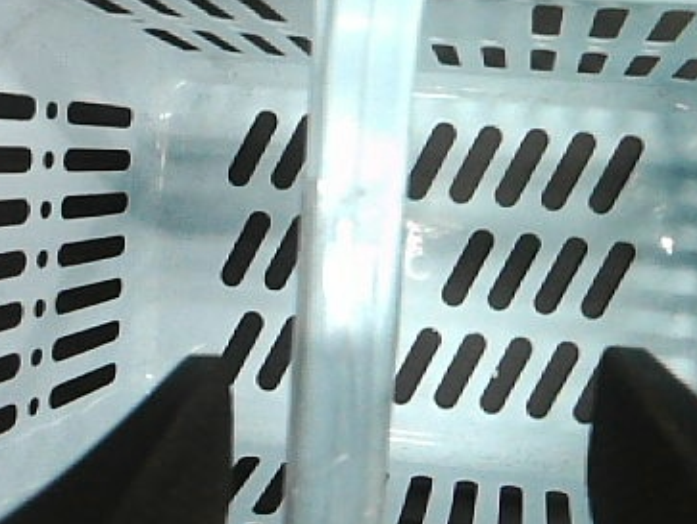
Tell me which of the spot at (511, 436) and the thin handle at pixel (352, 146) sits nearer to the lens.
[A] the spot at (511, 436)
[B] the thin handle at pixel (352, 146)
[B] the thin handle at pixel (352, 146)
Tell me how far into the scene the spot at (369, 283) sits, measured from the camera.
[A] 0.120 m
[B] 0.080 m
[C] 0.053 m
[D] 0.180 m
[A] 0.120 m
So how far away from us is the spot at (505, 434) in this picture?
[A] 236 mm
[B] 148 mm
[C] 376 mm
[C] 376 mm
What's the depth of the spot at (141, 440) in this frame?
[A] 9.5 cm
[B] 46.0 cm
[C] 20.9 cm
[A] 9.5 cm
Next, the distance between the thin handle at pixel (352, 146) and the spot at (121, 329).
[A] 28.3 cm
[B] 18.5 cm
[A] 28.3 cm
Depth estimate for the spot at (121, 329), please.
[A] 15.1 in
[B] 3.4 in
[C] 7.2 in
[A] 15.1 in
